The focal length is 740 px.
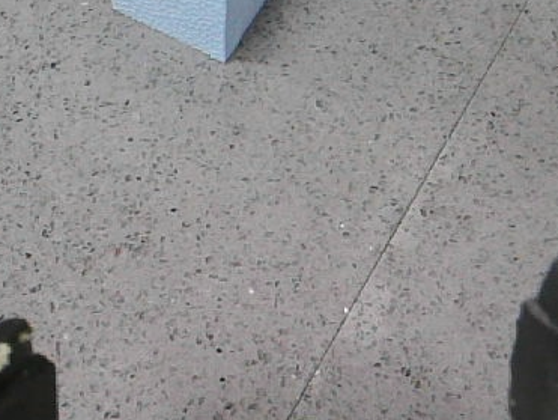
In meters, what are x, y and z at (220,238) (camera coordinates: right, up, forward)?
(-0.024, -0.011, 0.299)

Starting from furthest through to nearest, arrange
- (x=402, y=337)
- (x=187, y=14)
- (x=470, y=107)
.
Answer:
(x=470, y=107) → (x=187, y=14) → (x=402, y=337)

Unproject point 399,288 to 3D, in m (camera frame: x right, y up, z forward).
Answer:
(0.048, -0.031, 0.297)

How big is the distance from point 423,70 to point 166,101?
0.119 metres

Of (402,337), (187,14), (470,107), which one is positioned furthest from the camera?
(470,107)

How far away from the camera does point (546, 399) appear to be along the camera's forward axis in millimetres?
105

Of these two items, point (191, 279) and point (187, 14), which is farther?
point (187, 14)

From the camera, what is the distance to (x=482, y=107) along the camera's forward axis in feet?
1.096

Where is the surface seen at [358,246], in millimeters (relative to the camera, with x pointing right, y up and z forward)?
(32, -15, 302)

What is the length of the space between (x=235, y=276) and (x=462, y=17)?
0.169 meters

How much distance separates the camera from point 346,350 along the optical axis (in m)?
0.286

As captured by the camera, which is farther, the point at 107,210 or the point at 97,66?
the point at 97,66

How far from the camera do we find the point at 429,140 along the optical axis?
32.4cm

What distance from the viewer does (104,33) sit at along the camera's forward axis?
1.088 feet

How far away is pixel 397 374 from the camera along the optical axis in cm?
28.4

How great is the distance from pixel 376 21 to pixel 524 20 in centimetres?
7.2

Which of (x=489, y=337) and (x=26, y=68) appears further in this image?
(x=26, y=68)

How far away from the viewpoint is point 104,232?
0.295 m

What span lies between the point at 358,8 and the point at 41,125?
0.513 feet

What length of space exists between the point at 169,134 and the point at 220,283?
0.070m

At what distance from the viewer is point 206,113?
0.320m

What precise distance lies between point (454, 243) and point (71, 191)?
15.8 cm

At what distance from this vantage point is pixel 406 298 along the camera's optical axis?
0.970 feet
